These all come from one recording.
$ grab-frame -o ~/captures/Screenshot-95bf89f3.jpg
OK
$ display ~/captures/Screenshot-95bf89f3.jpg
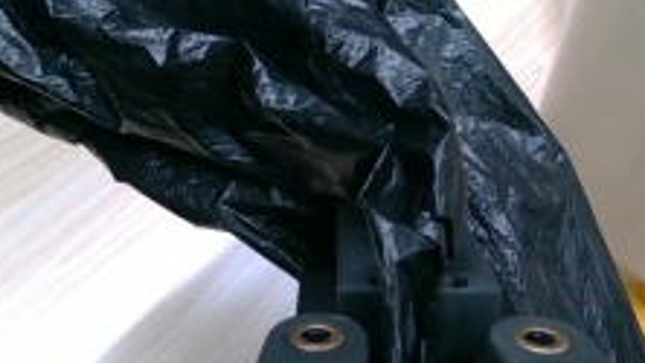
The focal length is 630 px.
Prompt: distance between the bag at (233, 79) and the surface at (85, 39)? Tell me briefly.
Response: Best guess: 2.4 centimetres.

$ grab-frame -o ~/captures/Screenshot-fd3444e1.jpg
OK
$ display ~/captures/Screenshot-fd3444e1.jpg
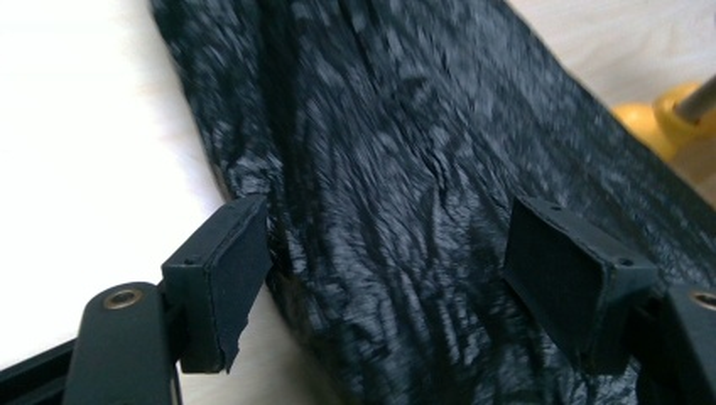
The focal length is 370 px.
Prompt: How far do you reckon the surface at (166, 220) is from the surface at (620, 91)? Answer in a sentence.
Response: I'd say 27.9 centimetres.

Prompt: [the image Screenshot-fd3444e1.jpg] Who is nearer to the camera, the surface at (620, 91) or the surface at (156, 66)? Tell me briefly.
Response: Looks like the surface at (156, 66).

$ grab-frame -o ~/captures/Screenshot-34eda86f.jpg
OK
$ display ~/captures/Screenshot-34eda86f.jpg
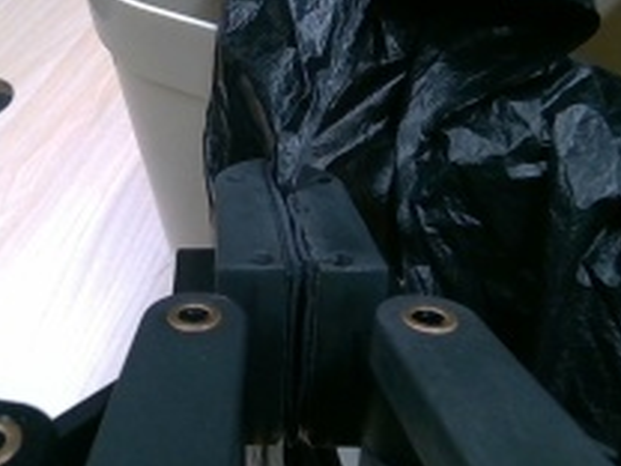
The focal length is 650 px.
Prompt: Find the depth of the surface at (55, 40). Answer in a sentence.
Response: I'd estimate 56.0 centimetres.

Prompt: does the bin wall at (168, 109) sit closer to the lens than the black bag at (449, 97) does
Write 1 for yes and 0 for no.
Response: 0

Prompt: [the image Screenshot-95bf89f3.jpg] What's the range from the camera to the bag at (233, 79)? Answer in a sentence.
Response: It's about 10.6 centimetres away.

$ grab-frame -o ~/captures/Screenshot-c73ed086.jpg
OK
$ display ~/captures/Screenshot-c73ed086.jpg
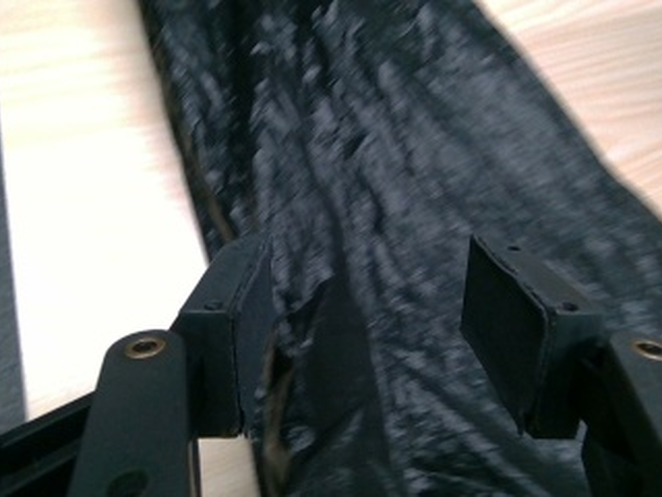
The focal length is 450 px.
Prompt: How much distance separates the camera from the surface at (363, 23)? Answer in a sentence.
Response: The surface at (363, 23) sits about 21.9 centimetres away.

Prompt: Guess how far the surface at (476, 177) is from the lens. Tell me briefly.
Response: 19.0 centimetres.

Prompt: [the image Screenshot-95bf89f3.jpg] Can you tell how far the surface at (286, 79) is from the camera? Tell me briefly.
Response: Close to 10.2 centimetres.

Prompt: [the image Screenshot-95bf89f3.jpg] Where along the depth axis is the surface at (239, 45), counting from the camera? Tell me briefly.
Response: Roughly 10.3 centimetres from the viewpoint.

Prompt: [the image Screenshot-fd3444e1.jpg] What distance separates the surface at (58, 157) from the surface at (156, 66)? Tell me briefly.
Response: Close to 6.1 centimetres.

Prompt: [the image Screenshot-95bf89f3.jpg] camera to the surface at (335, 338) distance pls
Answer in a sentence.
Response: It's about 7.4 centimetres away.

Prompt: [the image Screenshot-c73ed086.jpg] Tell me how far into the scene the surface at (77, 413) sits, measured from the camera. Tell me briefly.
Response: Depth: 6.4 centimetres.

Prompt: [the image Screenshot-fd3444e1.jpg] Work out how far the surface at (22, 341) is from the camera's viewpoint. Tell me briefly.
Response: Roughly 11.5 centimetres.

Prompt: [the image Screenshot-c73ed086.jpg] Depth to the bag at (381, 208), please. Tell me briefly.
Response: 18.2 centimetres.

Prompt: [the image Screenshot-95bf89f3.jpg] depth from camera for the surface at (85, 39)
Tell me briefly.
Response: About 10.3 centimetres from the camera.

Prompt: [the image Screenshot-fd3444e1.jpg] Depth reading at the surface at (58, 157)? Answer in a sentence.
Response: The depth is 14.3 centimetres.

